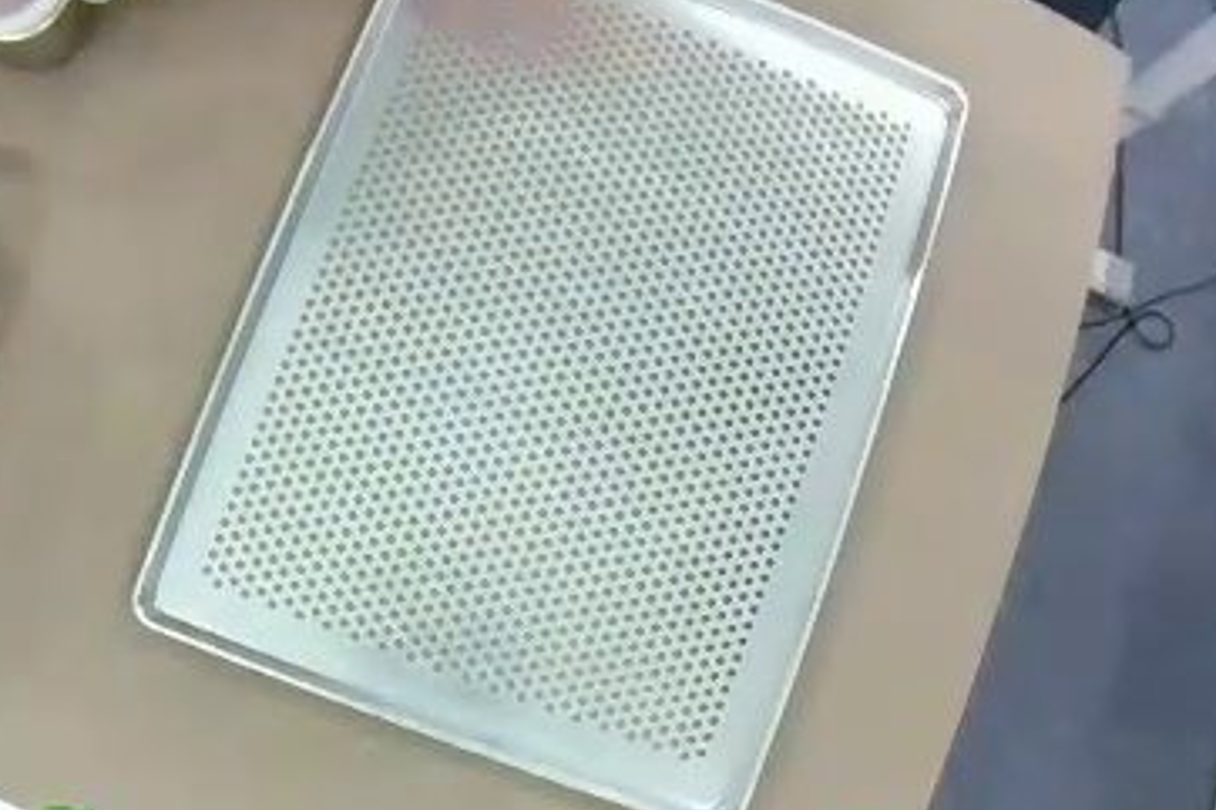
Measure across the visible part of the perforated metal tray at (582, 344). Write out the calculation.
Real span ≈ 30.9 cm
Edge pixels: (271, 246), (863, 465)
Span in pixels = sqrt((863 - 271)^2 + (465 - 246)^2) = 631 px
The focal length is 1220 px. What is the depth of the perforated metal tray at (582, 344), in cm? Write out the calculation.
Distance from the camera = focal length * real span / span in pixels = 1220 * 30.9 / 631 = 59.7 cm
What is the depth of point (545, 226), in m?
0.585
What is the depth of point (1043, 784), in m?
1.459
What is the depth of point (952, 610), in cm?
57.8
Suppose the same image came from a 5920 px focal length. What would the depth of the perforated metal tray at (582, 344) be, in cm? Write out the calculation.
Distance from the camera = focal length * real span / span in pixels = 5920 * 30.9 / 631 = 289.9 cm
